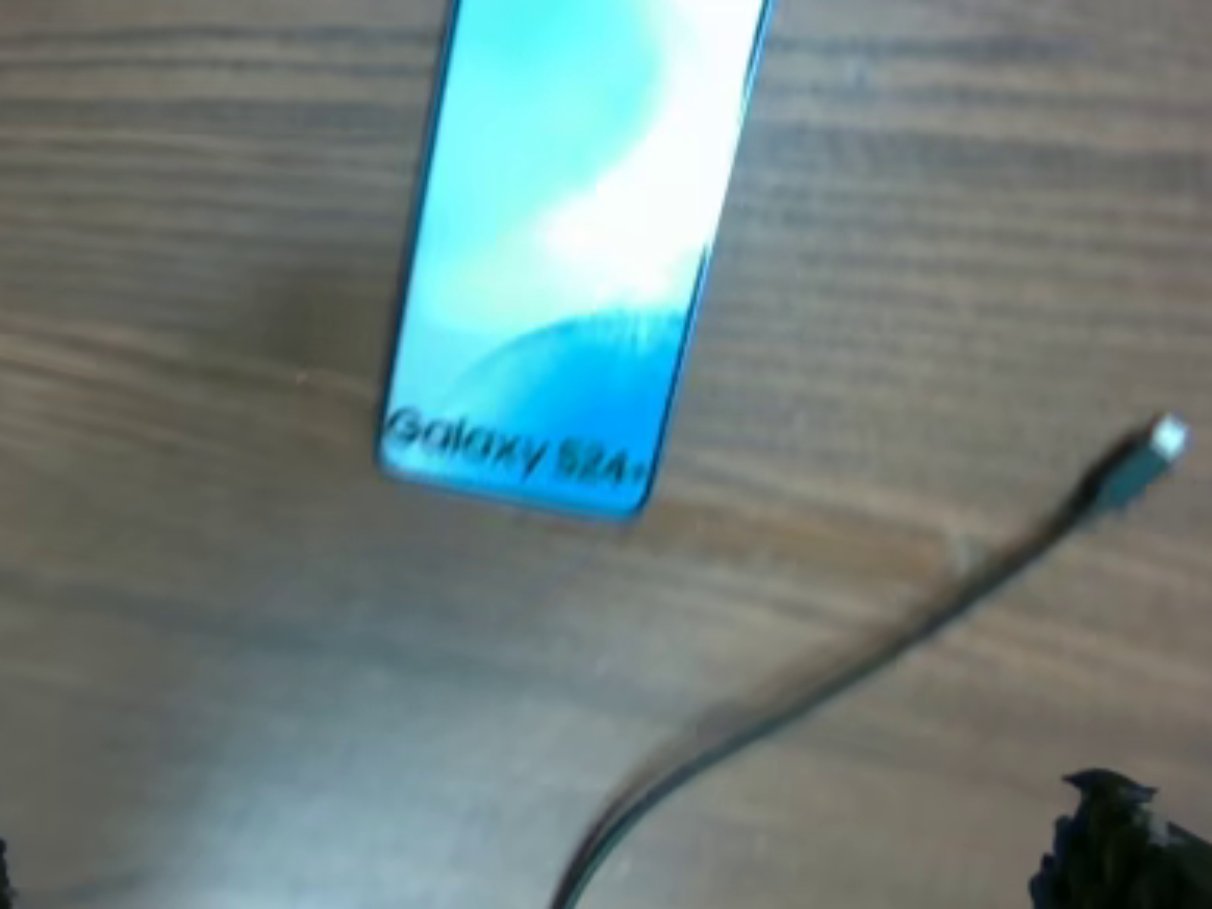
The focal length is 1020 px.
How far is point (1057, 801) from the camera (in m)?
0.310
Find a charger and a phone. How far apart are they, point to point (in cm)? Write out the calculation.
Charger: pixel (1144, 460), depth ≈ 27.6 cm
Phone: pixel (576, 217), depth ≈ 25.4 cm
Difference across the image ≈ 16.8 cm
Depth difference = 27.6 − 25.4 = 2.2 cm
Total distance = √(difference across the image² + depth difference²) = √(16.8² + 2.2²) = 16.9 cm
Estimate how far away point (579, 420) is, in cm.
26.6
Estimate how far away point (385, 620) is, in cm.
29.1
